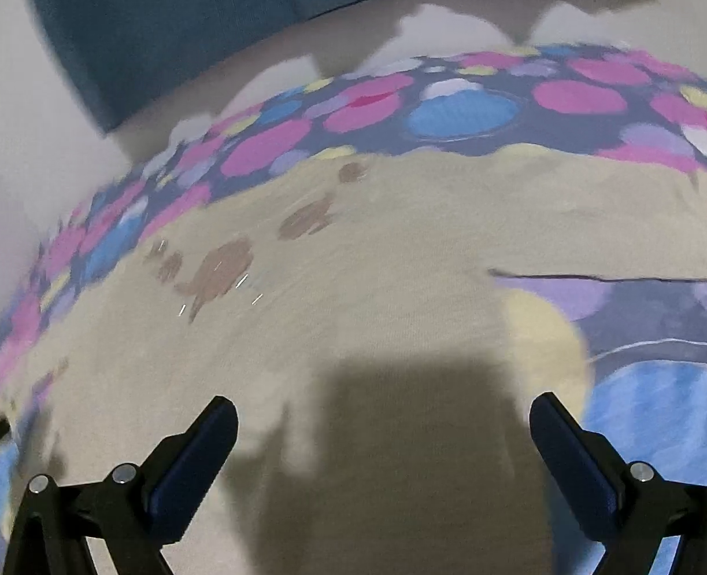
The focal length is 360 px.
* **further back: the point at [192, 306] or the point at [654, 243]:** the point at [192, 306]
* **the point at [118, 104] depth value:** 58 cm
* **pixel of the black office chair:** no black office chair in view
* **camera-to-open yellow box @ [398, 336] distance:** no open yellow box in this image
